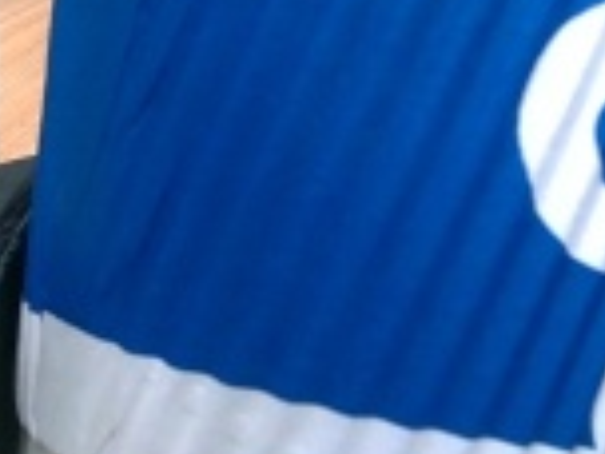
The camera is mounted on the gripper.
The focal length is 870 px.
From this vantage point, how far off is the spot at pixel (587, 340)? approx. 0.06 m
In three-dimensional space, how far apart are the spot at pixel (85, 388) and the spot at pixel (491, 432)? approx. 0.03 m
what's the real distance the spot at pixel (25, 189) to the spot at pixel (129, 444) approx. 0.03 m
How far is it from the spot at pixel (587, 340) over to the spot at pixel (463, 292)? approx. 0.01 m
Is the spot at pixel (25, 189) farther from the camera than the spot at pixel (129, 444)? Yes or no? yes
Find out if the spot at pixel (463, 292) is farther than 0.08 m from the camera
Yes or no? no
